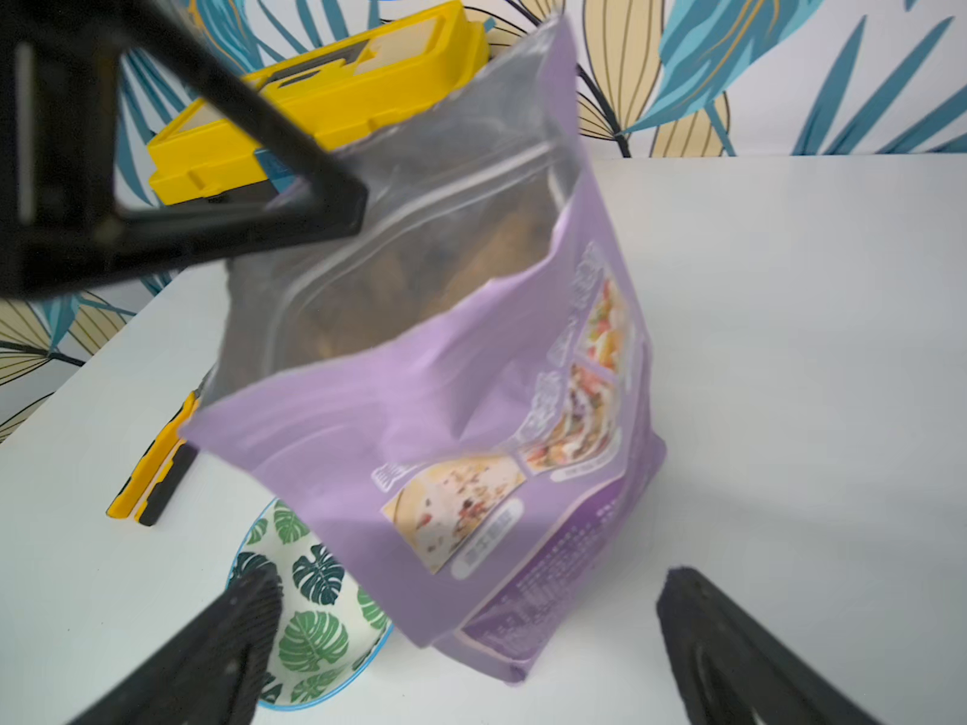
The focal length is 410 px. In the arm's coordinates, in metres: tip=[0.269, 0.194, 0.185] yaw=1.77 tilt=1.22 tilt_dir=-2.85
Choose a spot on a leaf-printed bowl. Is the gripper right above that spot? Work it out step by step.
Leaf-printed bowl: at (306, 602)
Where the gripper would land: (556, 686)
Error right in the image ≈ -0.156 m
Error up in the image ≈ 0.043 m
Image right, in the arm's axes = (cos(yaw), sin(yaw)) = (cos(1.77), sin(1.77)) = (-0.198, 0.980)
Image up, in the arm's axes = (-sin(yaw), cos(yaw)) = (-0.980, -0.198)
Move = error right × image right + error up × image up = -0.156 × (-0.198, 0.980) + 0.043 × (-0.980, -0.198) = (-0.011, -0.161) m
Goal = tip + move = (0.269, 0.194) + (-0.011, -0.161) = (0.258, 0.033) m
Distance to move = √((-0.011)² + (-0.161)²) = 0.161 m
Lined up (within 0.02 m)? 0.161 ≥ 0.02, so no
